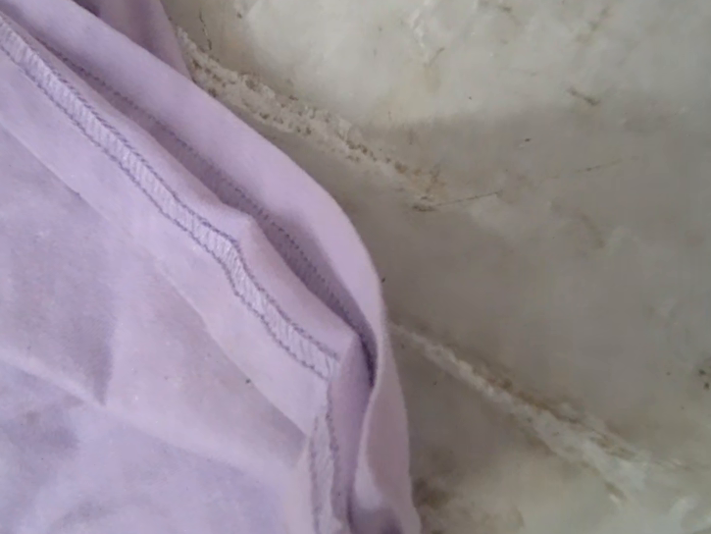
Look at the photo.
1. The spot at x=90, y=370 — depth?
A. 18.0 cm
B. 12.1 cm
A. 18.0 cm
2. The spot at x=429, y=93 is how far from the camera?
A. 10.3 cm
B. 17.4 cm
B. 17.4 cm
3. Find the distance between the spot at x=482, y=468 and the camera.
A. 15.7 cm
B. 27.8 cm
A. 15.7 cm
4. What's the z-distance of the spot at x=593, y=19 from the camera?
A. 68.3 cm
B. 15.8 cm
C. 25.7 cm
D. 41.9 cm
B. 15.8 cm
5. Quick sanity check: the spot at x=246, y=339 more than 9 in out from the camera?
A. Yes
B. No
B. No
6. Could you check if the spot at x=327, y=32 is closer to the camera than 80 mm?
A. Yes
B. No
B. No
